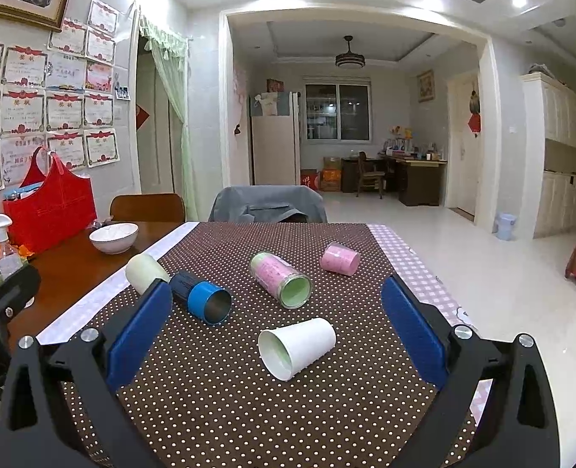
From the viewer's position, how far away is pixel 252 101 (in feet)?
12.356

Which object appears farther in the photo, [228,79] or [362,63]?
[362,63]

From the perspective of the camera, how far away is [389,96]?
456.2 cm

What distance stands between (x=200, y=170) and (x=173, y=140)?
0.423m

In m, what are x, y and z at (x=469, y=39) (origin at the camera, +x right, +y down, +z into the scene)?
(2.237, -2.213, 1.872)

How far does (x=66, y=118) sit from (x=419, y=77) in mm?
5353

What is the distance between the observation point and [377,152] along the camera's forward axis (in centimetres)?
499.3

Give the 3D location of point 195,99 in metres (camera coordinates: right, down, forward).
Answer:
(-0.921, -1.326, 2.247)

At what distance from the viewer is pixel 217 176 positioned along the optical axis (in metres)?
2.518

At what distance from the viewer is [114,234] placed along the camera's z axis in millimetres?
727

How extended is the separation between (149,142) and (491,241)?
12.621ft

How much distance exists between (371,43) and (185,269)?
4.510 m

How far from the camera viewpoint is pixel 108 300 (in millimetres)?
444

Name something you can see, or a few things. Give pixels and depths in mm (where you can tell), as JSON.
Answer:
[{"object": "bowl", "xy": [113, 237]}, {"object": "small pink cup", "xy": [340, 258], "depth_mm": 560}, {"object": "blue cup", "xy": [203, 298], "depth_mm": 397}, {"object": "pale green cup", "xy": [144, 272], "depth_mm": 449}, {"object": "dotted cloth", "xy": [233, 410], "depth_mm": 261}, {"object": "white paper cup", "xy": [296, 346], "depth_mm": 300}]

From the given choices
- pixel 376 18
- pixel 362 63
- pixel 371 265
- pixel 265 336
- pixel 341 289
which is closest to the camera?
pixel 265 336

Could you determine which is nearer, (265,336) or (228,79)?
(265,336)

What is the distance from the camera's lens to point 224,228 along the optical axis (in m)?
0.895

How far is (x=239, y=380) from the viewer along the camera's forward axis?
0.309 metres
